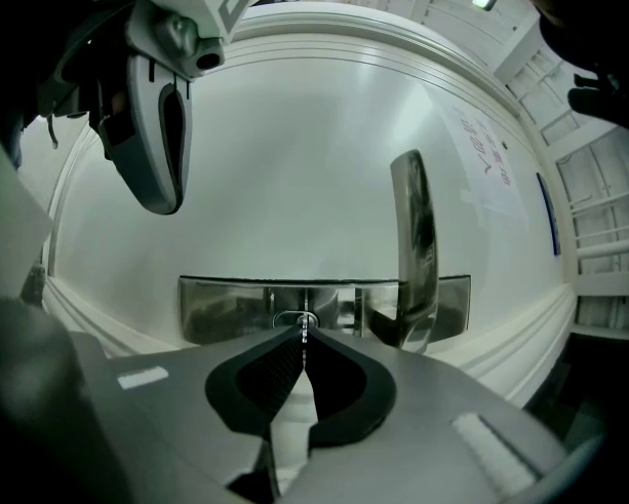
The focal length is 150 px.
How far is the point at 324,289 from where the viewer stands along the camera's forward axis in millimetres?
135

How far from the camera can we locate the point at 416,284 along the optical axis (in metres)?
0.084

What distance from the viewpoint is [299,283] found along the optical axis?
14.5 centimetres

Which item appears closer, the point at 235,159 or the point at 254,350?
the point at 254,350

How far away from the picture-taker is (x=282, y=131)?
16.3 centimetres

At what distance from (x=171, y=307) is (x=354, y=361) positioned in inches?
7.81

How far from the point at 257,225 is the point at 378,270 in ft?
0.432

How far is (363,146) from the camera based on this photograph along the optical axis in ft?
0.538

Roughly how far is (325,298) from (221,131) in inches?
9.93

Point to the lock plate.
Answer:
(230, 306)

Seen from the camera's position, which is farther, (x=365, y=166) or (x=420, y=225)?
(x=365, y=166)

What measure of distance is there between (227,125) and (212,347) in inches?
10.19

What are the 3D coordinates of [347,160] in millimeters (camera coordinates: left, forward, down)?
(-38, 161, -106)

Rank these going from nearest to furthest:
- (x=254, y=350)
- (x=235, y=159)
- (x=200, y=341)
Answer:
(x=254, y=350) < (x=200, y=341) < (x=235, y=159)

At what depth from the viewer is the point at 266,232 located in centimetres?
15.1

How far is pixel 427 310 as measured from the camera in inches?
3.04

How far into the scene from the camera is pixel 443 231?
156 millimetres

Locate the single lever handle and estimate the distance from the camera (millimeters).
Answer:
(414,237), 87 millimeters

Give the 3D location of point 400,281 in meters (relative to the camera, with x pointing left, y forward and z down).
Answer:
(-0.059, 0.096, 0.020)
